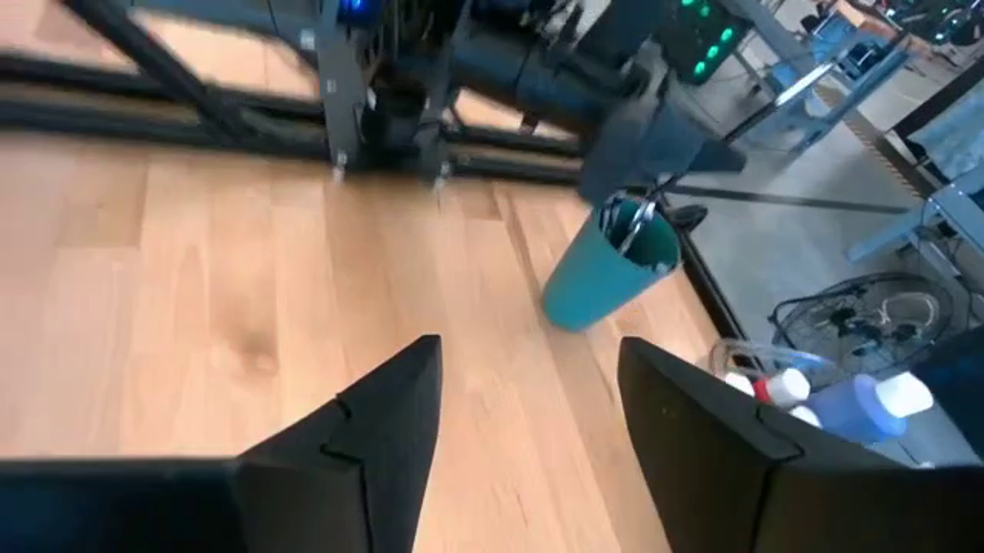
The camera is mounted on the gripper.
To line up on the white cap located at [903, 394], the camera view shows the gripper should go down.
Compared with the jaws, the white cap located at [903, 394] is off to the right.
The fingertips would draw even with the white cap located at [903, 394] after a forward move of 8.5 inches.
